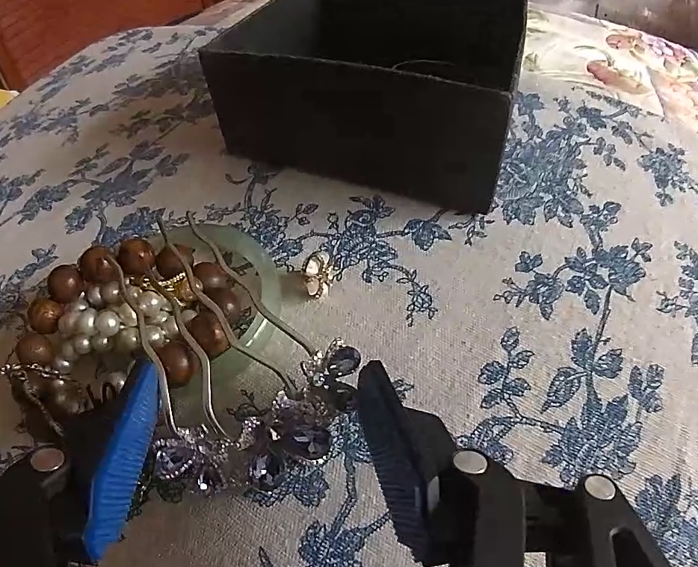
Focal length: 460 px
(1) Along the viewing direction, how far away is the spot at pixel (263, 94)?
Solution: 6.8 inches.
(2) Camera-to-gold earring near (317, 277) range?
Solution: 6.1 inches.
(3) Would you say the blue-flowered cloth near (598, 352) sits under 10 inches away from the camera? Reply YES or NO.
Solution: YES.
